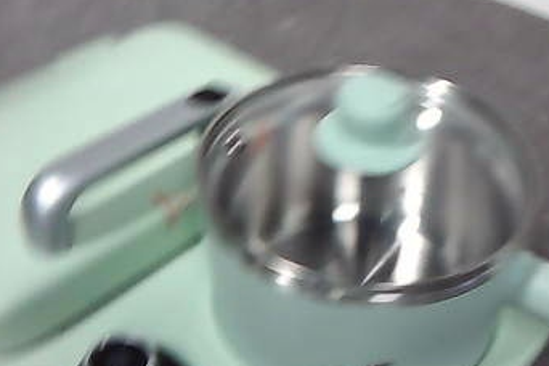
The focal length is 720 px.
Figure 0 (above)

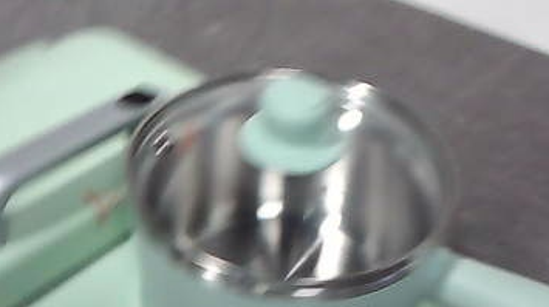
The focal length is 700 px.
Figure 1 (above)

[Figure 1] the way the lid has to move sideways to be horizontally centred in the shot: left.
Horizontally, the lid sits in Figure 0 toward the right.
